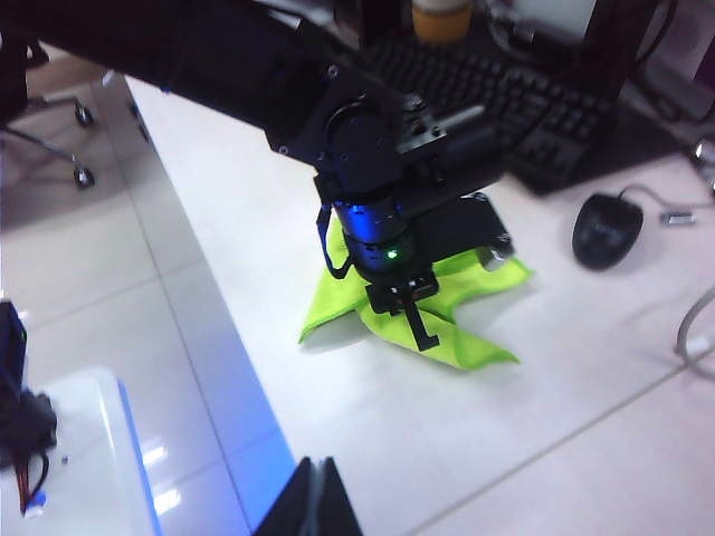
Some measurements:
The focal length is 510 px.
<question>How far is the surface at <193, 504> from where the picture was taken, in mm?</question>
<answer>~1217 mm</answer>
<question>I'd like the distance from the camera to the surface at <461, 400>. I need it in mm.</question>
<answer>~449 mm</answer>
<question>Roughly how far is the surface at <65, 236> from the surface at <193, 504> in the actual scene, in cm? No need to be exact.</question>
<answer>~111 cm</answer>
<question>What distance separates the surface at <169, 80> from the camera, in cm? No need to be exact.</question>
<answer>~22 cm</answer>
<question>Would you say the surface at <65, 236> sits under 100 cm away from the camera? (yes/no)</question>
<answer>No</answer>
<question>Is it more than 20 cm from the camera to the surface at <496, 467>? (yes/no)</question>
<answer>Yes</answer>
